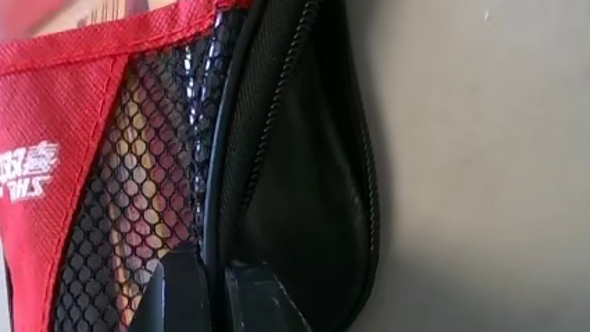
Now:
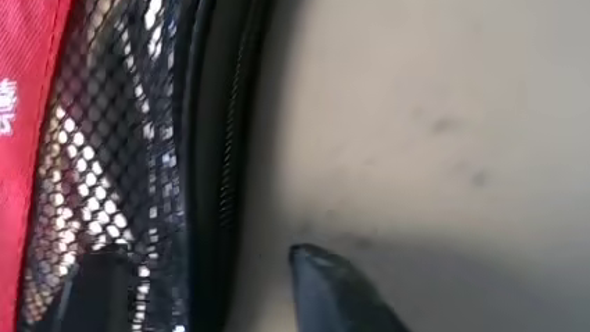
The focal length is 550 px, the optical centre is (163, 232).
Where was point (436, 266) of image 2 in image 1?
out of view
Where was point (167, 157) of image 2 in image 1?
moved
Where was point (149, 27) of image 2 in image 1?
moved
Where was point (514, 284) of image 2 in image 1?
out of view
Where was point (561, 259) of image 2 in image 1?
out of view
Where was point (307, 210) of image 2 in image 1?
out of view
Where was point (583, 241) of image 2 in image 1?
out of view
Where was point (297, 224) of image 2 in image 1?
out of view
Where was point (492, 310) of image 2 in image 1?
out of view
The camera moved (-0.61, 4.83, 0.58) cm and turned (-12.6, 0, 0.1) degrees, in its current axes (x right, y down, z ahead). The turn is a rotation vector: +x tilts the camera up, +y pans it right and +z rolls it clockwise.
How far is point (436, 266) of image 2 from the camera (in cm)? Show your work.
Match in image 1: out of view, so can't triangulate
Estimated depth ≈ 13.2 cm
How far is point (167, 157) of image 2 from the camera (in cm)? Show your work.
Match in image 1: it moved, so can't triangulate
Estimated depth ≈ 13.5 cm
